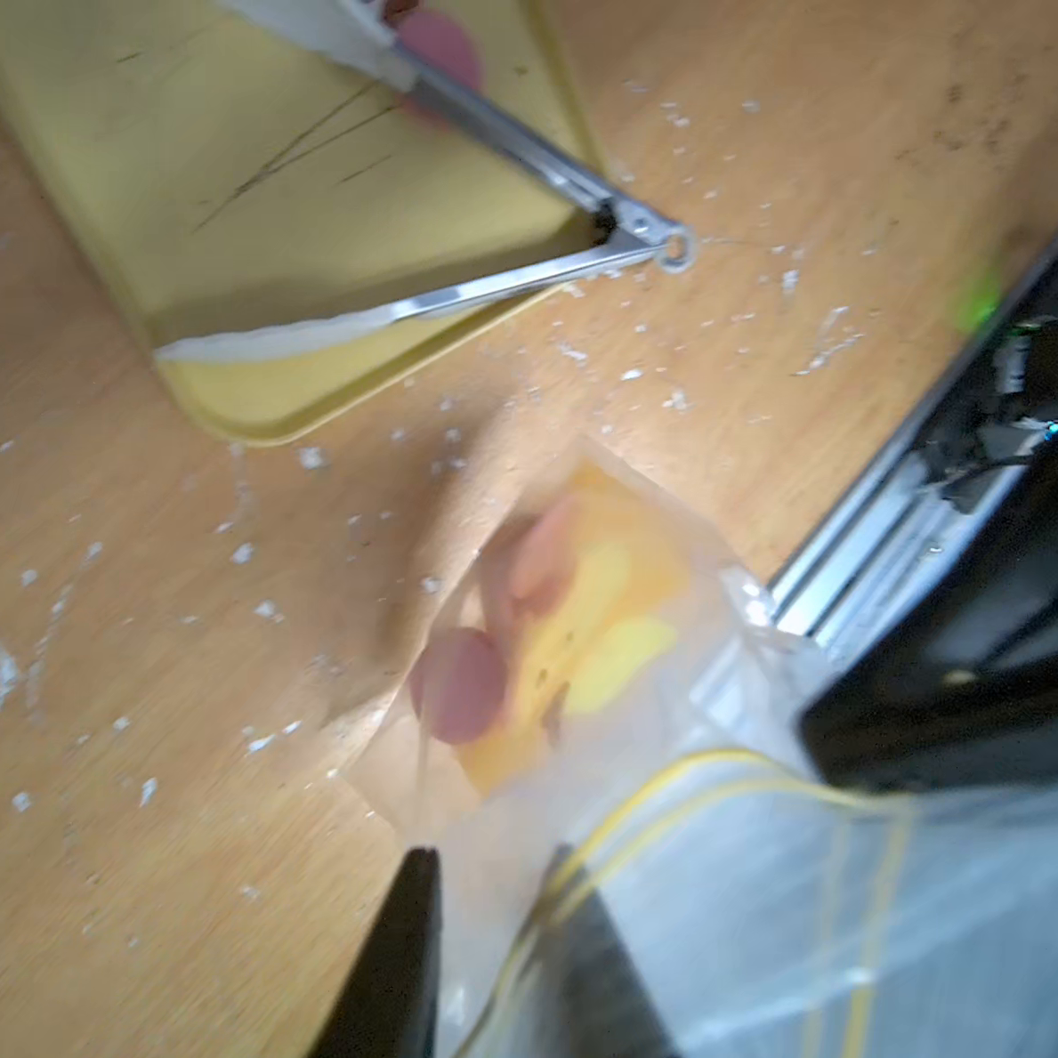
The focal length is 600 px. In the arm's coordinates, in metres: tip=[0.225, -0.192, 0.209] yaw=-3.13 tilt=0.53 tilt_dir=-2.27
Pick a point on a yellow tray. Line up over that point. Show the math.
Yellow tray: at (149, 98)
Going straight down, the gripper lands at: (326, 621)
Offset right in the image ≈ -0.065 m
Offset up in the image ≈ 0.200 m
Image right, in the arm's axes = (cos(yaw), sin(yaw)) = (cos(-3.13), sin(-3.13)) = (-1.000, -0.012)
Image up, in the arm's axes = (-sin(yaw), cos(yaw)) = (0.012, -1.000)
Move = offset right * image right + offset up * image up = -0.065 * (-1.000, -0.012) + 0.200 * (0.012, -1.000) = (0.067, -0.199) m
Goal = tip + move = (0.225, -0.192) + (0.067, -0.199) = (0.292, -0.391) m
Length of the move = sqrt(0.067^2 + (-0.199)^2) = 0.210 m
Already lined up (within 0.02 m)? 0.210 >= 0.02, so no
